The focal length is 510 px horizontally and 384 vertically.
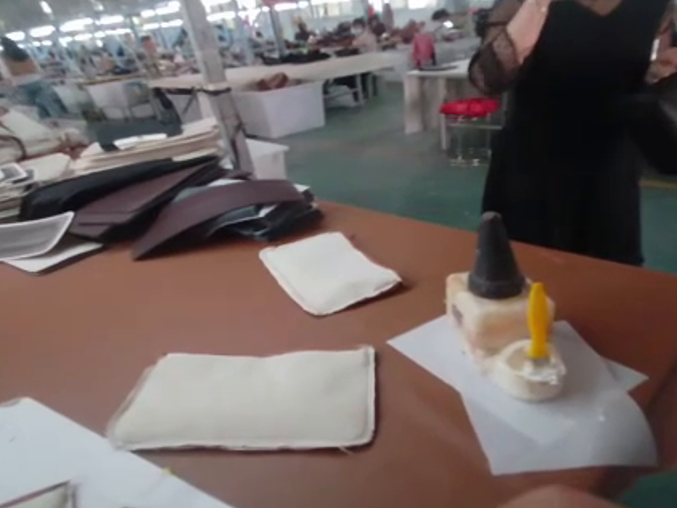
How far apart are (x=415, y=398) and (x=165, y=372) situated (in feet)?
1.089

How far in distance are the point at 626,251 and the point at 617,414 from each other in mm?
1009

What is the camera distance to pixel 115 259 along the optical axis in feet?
3.700

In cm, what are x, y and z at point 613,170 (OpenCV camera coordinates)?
(65.1, -26.5, 117.9)

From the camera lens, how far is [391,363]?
2.166 feet

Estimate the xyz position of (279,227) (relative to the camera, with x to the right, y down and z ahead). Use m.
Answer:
(-0.132, -0.080, 1.138)

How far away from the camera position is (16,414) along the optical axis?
65.7cm

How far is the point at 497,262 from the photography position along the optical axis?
592 mm

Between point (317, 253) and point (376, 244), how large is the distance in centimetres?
11.8

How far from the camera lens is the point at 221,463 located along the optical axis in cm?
54.7

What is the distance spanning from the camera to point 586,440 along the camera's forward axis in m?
0.514

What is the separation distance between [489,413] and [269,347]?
0.326 m

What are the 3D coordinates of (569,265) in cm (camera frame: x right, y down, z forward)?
(37.2, 2.4, 80.9)

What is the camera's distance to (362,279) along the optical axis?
851 millimetres

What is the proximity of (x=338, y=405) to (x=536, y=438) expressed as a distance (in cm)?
21.8

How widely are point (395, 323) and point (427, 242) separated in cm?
25.9

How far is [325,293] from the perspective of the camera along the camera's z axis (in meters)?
0.835

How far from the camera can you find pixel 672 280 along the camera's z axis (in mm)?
790
